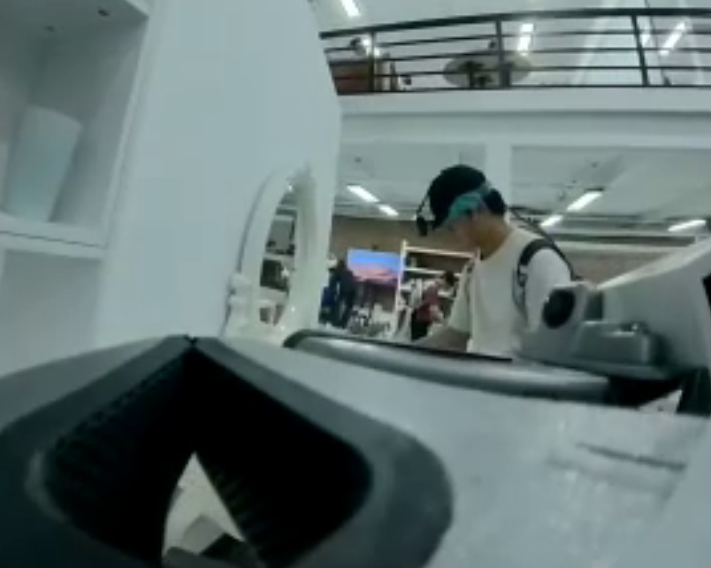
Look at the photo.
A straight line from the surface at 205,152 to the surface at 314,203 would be 75.8 centimeters long.
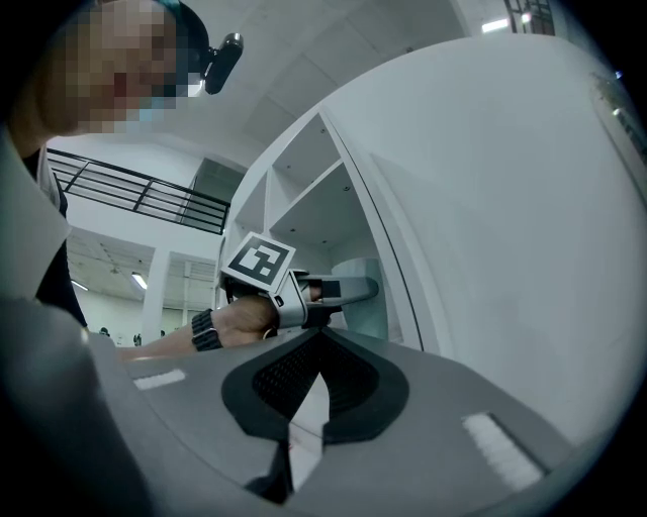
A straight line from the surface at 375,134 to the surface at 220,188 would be 417.9 centimeters long.
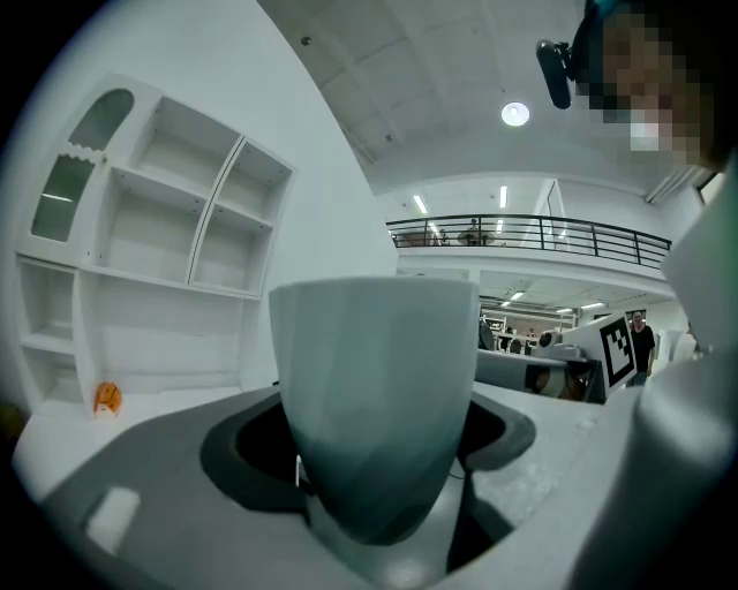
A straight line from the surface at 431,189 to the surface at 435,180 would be 52.0 centimeters long.
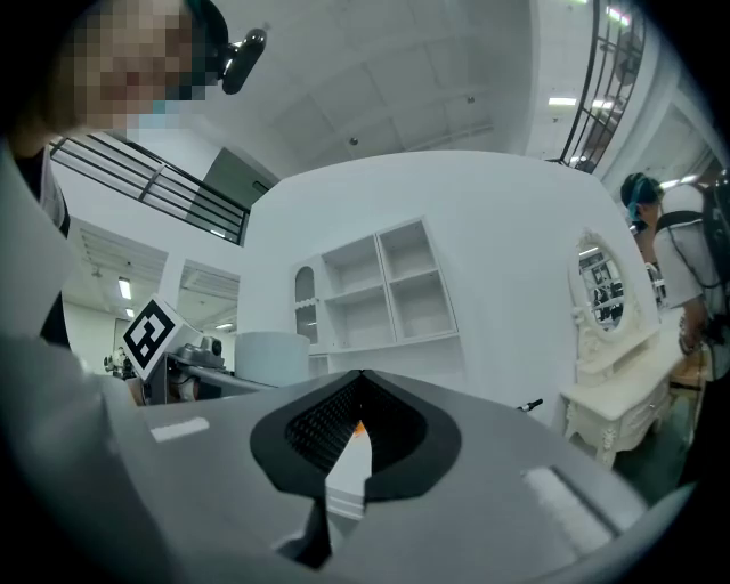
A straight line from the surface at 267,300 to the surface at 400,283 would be 141.4 centimeters long.
